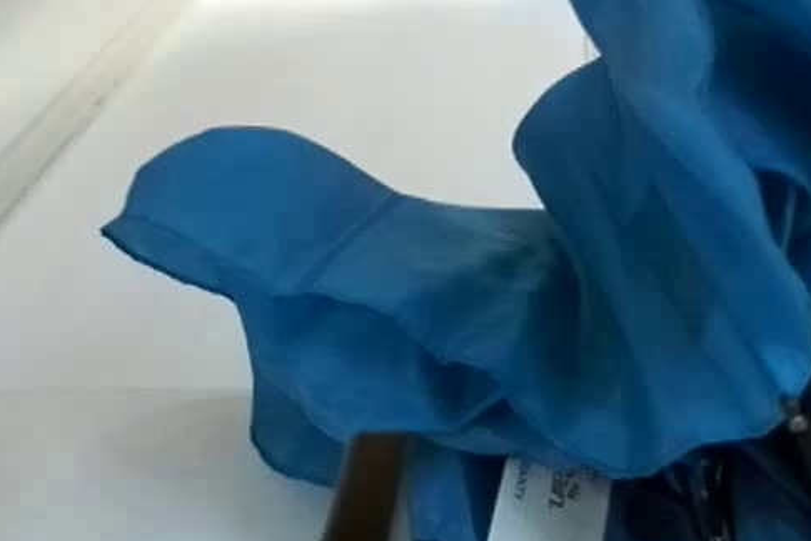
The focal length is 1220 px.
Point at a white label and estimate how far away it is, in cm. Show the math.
Position in the image: (549, 525)
Opposite edges: (492, 517), (605, 538)
Size in the image = sqrt((605 - 492)^2 + (538 - 517)^2) = 115 px
Actual size: about 2.8 cm
Depth = focal length * actual size / size in the image = 1220 * 2.8 / 115 = 29.7 cm
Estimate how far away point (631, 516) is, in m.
0.295
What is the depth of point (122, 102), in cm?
68.3
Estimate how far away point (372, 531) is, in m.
0.130
